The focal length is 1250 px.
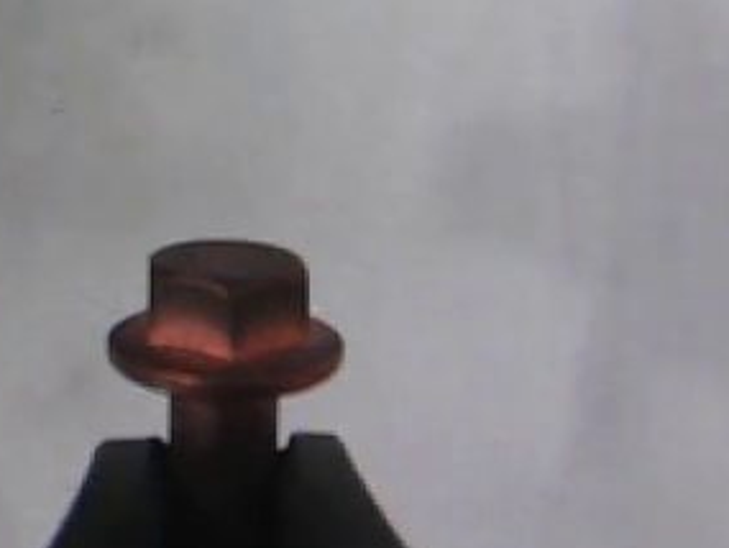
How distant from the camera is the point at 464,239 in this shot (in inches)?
9.12

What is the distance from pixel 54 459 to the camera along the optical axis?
0.24 m

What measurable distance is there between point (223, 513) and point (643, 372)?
142 mm

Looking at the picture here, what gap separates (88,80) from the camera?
237 mm

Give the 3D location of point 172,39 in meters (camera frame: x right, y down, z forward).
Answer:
(-0.037, -0.045, 0.236)

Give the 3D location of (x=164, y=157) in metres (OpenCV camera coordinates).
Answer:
(-0.038, -0.022, 0.236)

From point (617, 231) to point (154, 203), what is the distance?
85 mm

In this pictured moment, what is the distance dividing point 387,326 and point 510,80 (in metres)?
0.05

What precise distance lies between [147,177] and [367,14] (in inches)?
2.05

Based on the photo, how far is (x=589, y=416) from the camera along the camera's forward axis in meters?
0.23

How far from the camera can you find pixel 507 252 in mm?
231

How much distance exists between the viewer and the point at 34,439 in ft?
0.78

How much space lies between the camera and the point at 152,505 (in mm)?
100

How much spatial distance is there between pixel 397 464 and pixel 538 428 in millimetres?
26

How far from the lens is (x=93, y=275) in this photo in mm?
237

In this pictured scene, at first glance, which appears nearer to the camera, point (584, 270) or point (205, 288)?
point (205, 288)

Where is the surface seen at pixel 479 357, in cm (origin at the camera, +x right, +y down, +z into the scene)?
(2.0, 1.5, 23.2)

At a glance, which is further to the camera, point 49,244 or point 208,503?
point 49,244

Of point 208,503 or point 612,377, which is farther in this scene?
point 612,377

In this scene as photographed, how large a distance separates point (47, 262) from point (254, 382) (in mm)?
152

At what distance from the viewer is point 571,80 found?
0.754 feet
